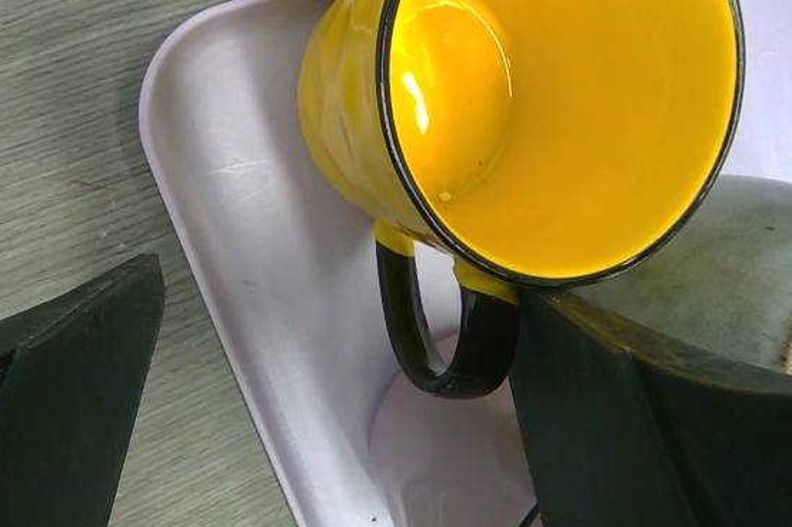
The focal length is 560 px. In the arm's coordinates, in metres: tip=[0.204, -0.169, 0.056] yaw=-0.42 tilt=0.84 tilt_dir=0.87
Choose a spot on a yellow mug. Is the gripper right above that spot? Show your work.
Yellow mug: pixel (521, 84)
Going straight down, the gripper lands at: (290, 245)
Error right in the image ≈ 0.071 m
Error up in the image ≈ 0.055 m
Image right, in the arm's axes = (cos(yaw), sin(yaw)) = (cos(-0.42), sin(-0.42)) = (0.913, -0.408)
Image up, in the arm's axes = (-sin(yaw), cos(yaw)) = (0.408, 0.913)
Move = error right × image right + error up × image up = 0.071 × (0.913, -0.408) + 0.055 × (0.408, 0.913) = (0.087, 0.021) m
Goal = tip + move = (0.204, -0.169) + (0.087, 0.021) = (0.291, -0.148) m
Length of the move = √(0.087² + 0.021²) = 0.089 m
Lined up (within 0.02 m)? 0.089 ≥ 0.02, so no
